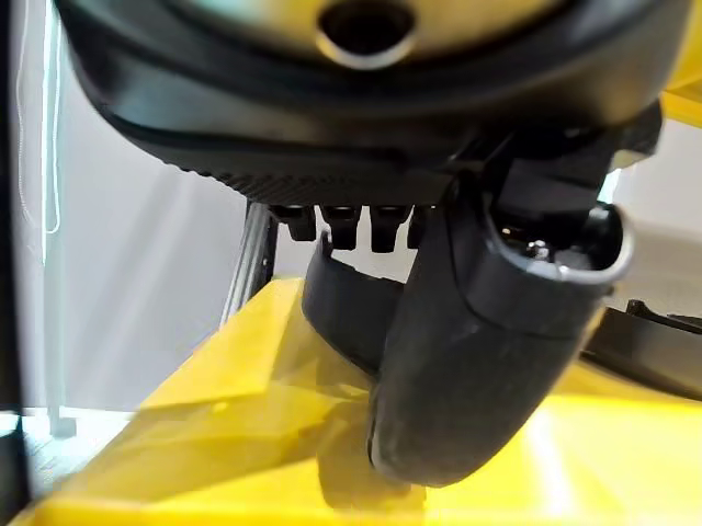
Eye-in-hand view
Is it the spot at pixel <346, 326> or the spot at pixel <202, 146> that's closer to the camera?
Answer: The spot at pixel <202, 146> is closer.
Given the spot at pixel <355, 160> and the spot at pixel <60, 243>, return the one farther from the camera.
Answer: Probably the spot at pixel <60, 243>.
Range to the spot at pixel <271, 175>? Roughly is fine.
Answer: Estimated at 7 centimetres.
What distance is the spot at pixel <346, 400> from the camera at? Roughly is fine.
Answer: I'd say 14 centimetres.
